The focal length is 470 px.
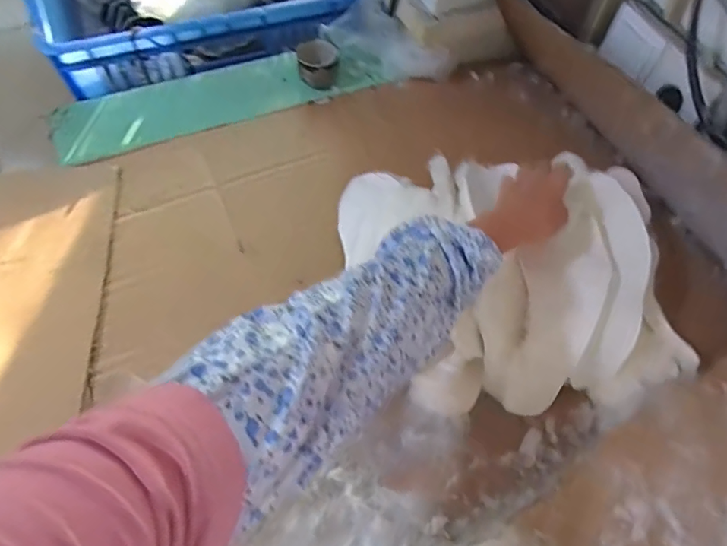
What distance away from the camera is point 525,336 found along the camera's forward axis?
0.452 meters

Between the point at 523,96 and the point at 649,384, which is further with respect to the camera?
the point at 523,96

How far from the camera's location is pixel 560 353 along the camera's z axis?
454 mm

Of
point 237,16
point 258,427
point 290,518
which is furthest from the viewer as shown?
point 237,16

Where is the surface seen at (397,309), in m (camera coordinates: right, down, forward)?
(0.021, 0.022, 0.286)

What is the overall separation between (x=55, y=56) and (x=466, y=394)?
700 millimetres

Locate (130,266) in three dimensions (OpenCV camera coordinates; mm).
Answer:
(-270, -7, 581)

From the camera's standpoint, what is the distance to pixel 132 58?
72.9 cm

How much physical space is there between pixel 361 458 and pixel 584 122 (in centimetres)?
61.5

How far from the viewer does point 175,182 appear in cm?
64.5

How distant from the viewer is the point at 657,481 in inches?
15.81

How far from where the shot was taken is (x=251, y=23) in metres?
0.744

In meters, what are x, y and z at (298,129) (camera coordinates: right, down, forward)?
(-0.090, -0.201, 0.677)

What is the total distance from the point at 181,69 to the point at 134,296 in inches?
15.58

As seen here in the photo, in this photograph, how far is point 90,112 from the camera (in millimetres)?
706

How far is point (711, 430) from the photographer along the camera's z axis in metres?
0.439

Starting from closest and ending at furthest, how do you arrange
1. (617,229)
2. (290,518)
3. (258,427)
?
(258,427)
(290,518)
(617,229)

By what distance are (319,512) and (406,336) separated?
9.62 inches

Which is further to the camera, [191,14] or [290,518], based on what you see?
[191,14]

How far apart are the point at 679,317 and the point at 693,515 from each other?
265 millimetres

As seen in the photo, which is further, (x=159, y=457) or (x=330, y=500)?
(x=330, y=500)

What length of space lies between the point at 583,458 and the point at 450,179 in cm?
33.5

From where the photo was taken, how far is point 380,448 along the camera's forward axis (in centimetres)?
47.7
